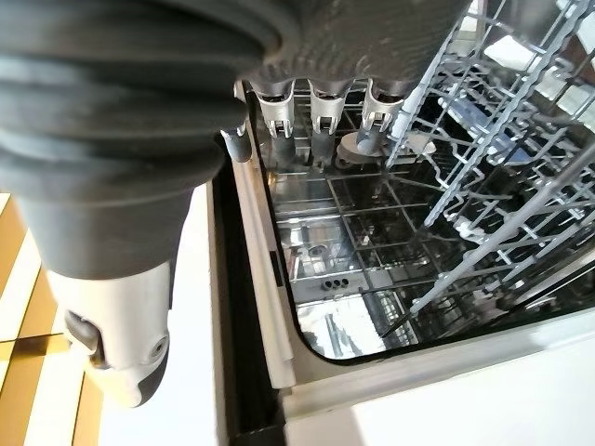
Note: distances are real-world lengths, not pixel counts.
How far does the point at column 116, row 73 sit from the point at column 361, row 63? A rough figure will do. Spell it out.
six centimetres
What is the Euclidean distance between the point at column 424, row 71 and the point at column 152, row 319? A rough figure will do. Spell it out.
ten centimetres
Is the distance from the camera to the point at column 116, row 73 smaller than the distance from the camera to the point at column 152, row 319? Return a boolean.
true
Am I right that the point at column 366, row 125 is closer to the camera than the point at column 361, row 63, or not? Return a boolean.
false
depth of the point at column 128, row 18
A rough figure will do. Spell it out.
four centimetres
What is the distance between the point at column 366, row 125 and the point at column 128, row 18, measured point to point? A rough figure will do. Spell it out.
fifteen centimetres
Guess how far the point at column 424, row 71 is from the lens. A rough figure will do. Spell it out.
nine centimetres
